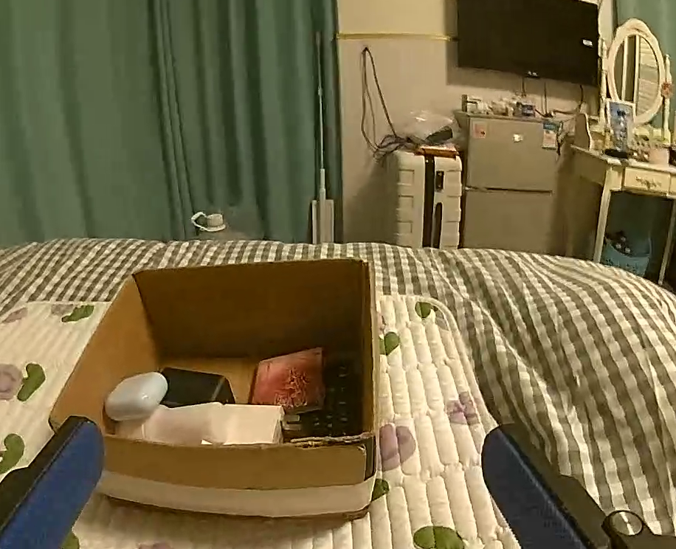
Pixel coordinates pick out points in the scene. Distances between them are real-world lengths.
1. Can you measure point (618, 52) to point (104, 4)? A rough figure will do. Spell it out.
Two hundred thirty-four centimetres
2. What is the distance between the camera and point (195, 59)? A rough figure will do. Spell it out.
Two hundred three centimetres
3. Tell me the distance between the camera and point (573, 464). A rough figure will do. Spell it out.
Twenty-seven centimetres
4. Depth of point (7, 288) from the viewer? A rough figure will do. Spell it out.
Fifty-two centimetres
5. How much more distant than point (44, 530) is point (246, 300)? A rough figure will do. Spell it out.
Thirty-four centimetres
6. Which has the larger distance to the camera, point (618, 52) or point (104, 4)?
Point (618, 52)
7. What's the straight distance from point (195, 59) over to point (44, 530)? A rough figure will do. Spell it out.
Two hundred thirty-six centimetres
